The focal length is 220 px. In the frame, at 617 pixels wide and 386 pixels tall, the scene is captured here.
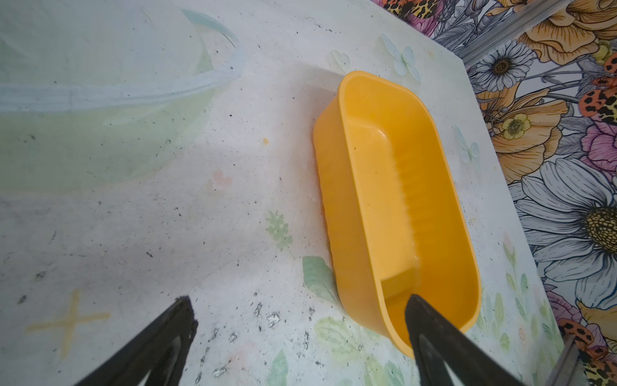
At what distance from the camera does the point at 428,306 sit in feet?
0.279

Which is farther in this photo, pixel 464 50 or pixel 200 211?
pixel 464 50

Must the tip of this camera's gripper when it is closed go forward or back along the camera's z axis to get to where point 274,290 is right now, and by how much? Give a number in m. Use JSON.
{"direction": "forward", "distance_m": 0.090}

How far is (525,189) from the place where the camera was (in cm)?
62.0

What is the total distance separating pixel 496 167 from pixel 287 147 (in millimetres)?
639

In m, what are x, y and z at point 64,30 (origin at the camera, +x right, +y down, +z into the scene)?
(-0.173, -0.106, 0.155)

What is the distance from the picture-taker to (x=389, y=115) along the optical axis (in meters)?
0.292

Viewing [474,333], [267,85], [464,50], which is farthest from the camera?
[464,50]

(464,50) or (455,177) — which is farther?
(464,50)

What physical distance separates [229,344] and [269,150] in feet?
0.510

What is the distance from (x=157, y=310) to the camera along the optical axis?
14.3 cm

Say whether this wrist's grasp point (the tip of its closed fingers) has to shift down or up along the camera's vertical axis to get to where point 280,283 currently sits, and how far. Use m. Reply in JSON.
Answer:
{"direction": "down", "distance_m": 0.028}

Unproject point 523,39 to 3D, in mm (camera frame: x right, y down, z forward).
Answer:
(628, -396, 617)

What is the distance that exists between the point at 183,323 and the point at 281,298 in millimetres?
112

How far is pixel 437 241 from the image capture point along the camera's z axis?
0.906 ft

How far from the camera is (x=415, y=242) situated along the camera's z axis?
29.6 cm

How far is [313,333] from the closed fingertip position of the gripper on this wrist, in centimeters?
12.2

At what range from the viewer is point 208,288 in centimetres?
16.1

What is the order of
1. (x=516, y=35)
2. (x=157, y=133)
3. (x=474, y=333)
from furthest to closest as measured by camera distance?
(x=516, y=35) → (x=474, y=333) → (x=157, y=133)

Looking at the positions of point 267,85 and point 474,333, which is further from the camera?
point 474,333

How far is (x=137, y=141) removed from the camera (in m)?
0.162

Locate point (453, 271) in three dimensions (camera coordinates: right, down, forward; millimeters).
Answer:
(181, 93, 260)

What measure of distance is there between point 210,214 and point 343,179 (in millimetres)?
115

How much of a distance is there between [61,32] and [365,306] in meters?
0.293

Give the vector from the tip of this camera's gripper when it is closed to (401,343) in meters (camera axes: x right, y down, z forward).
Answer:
(0.069, 0.052, 0.056)

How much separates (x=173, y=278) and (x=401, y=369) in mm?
249

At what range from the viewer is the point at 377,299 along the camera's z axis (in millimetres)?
156
